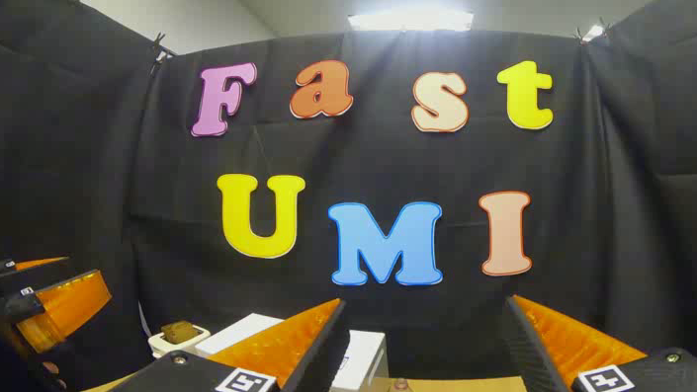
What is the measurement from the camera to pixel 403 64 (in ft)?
3.281

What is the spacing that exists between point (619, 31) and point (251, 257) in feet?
5.091

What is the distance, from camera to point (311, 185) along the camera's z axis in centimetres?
101.7

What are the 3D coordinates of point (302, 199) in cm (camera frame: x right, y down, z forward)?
(-15.2, 1.6, 102.0)

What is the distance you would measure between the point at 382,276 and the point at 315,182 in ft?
1.296

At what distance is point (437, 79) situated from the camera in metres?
0.965

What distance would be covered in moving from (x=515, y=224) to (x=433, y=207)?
0.860ft

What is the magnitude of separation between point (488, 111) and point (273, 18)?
2853 mm

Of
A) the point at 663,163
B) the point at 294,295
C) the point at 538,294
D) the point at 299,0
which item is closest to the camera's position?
the point at 663,163

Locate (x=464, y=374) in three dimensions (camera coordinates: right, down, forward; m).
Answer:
(0.335, 0.689, 0.849)

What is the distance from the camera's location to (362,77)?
1.019 m

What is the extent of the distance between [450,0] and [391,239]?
252.4 cm

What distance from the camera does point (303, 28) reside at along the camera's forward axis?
295.5cm

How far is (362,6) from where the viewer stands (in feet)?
8.136

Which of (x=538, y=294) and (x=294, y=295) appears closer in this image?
(x=538, y=294)

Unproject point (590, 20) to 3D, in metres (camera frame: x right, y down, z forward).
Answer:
(2.118, -1.851, 1.828)

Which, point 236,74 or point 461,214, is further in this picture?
point 236,74

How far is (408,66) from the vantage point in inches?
39.16

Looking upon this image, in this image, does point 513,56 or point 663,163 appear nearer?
point 663,163

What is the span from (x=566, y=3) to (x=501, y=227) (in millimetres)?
2530

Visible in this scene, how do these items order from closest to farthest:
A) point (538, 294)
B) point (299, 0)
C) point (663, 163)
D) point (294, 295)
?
point (663, 163) < point (538, 294) < point (294, 295) < point (299, 0)

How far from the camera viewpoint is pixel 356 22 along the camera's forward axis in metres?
2.549

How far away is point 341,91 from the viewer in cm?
102.8
